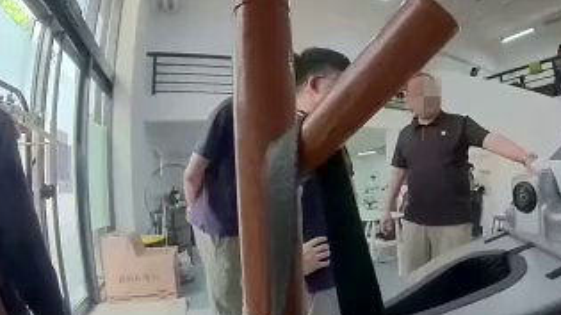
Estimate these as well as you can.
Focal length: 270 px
- How wide is the peg where the fingers would close on it? Answer in a sentence.
- From the image, the width of the peg is estimated at 16 mm.
- depth from camera for the thin strap
Answer in a sentence.
- Seen from the camera, the thin strap lies at a depth of 114 mm.
